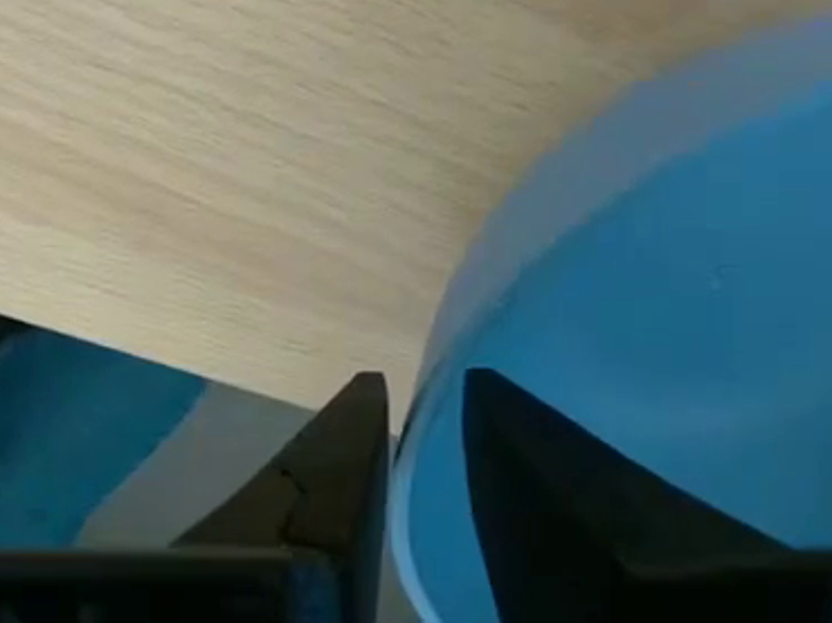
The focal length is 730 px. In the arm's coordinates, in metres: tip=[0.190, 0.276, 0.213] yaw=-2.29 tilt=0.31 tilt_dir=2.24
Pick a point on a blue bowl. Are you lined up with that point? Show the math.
Blue bowl: pixel (758, 280)
Going straight down, the gripper lands at: (413, 188)
Offset right in the picture ≈ 0.067 m
Offset up in the picture ≈ -0.007 m
Picture right, in the arm's axes = (cos(yaw), sin(yaw)) = (cos(-2.29), sin(-2.29)) = (-0.659, -0.752)
Picture up, in the arm's axes = (-sin(yaw), cos(yaw)) = (0.752, -0.659)
Move = offset right · picture right + offset up · picture up = 0.067 · (-0.659, -0.752) + (-0.007) · (0.752, -0.659) = (-0.049, -0.046) m
Goal = tip + move = (0.190, 0.276) + (-0.049, -0.046) = (0.141, 0.230) m
Length of the move = √((-0.049)² + (-0.046)²) = 0.067 m
Lined up (within 0.02 m)? 0.067 ≥ 0.02, so no
